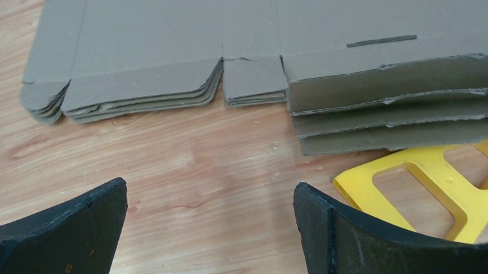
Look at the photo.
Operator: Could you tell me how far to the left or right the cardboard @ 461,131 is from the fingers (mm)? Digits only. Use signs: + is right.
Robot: 177
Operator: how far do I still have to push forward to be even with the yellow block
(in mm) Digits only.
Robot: 15
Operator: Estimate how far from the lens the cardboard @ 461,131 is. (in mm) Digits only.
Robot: 196
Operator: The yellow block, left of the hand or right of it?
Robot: right
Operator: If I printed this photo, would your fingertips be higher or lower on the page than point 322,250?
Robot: higher
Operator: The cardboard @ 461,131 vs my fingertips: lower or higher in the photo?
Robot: higher
